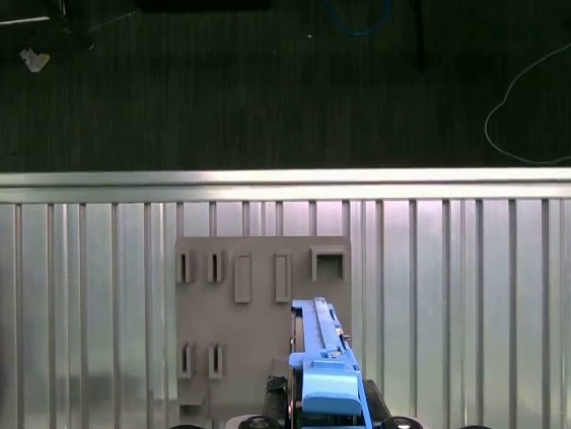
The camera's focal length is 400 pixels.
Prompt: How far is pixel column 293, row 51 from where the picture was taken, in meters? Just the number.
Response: 1.296

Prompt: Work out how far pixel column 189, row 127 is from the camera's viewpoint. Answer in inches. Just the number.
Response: 51.5

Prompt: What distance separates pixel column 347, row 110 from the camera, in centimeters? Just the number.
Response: 129.0

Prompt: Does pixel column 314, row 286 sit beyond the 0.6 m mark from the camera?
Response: no

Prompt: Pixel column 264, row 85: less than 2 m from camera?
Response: yes

